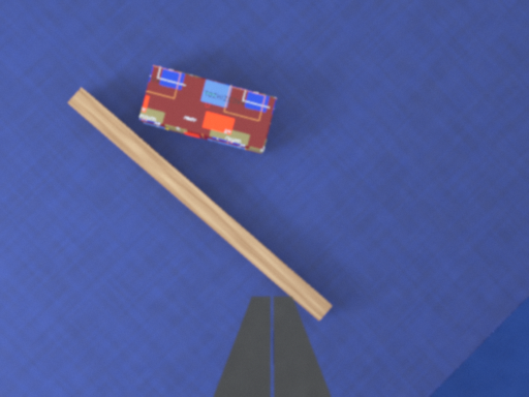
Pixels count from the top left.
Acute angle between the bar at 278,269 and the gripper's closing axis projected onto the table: 41 degrees
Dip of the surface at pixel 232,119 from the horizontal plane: 0 degrees
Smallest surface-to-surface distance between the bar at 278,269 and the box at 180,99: 1.2 centimeters
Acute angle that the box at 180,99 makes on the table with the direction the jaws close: 14 degrees
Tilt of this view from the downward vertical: 4 degrees
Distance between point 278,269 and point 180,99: 15.8 centimeters
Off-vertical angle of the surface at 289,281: 90 degrees
